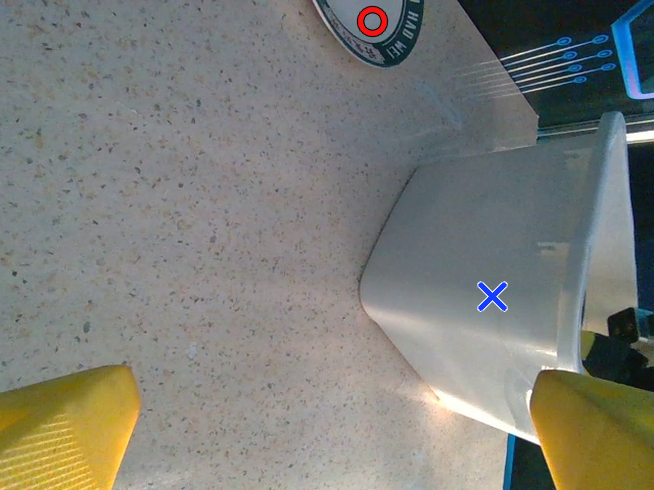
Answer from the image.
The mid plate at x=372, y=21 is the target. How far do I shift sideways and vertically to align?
Approximately 1.3in right and 3.5in up.

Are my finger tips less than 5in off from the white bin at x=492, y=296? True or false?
false

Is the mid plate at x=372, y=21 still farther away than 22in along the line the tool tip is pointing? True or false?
false

